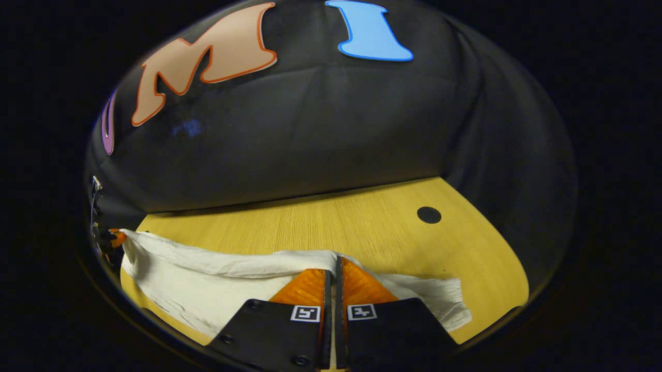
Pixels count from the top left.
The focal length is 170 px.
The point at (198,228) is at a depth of 284 mm.
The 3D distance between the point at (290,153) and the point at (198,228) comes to 294 mm.
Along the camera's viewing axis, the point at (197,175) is 282 mm out.
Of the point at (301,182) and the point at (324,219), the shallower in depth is the point at (324,219).
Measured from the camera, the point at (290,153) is 295 mm away.
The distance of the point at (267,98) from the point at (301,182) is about 201 mm.
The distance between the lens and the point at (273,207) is 334 mm.
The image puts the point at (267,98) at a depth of 222 mm.
